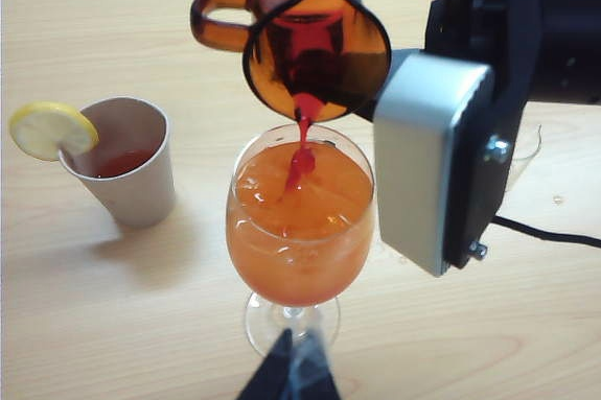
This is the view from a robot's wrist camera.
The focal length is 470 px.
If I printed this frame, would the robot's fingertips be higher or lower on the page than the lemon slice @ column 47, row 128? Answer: lower
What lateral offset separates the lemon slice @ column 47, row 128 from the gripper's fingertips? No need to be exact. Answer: left: 19 cm
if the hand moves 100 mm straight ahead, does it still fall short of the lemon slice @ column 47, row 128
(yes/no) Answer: yes
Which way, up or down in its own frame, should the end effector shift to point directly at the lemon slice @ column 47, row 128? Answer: down
